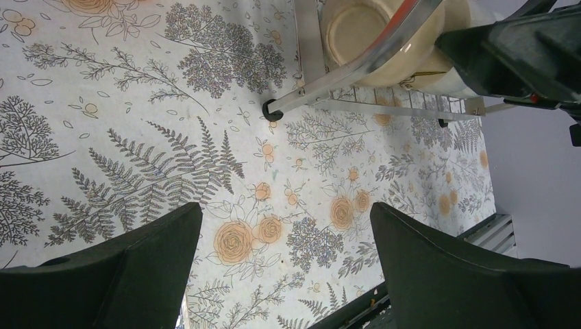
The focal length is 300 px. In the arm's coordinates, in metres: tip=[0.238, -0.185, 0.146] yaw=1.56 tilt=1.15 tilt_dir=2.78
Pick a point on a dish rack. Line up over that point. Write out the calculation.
Dish rack: at (386, 102)
Spot straight below the gripper: (194, 207)
Offset right in the picture ≈ 0.279 m
Offset up in the picture ≈ 0.161 m
Picture right, in the arm's axes = (cos(yaw), sin(yaw)) = (cos(1.56), sin(1.56)) = (0.011, 1.000)
Picture up, in the arm's axes = (-sin(yaw), cos(yaw)) = (-1.000, 0.011)
Move = offset right × picture right + offset up × picture up = 0.279 × (0.011, 1.000) + 0.161 × (-1.000, 0.011) = (-0.158, 0.281) m
Target = tip + move = (0.238, -0.185) + (-0.158, 0.281) = (0.080, 0.096) m
Distance to move = √((-0.158)² + 0.281²) = 0.322 m
Lined up already (within 0.02 m)? 0.322 ≥ 0.02, so no
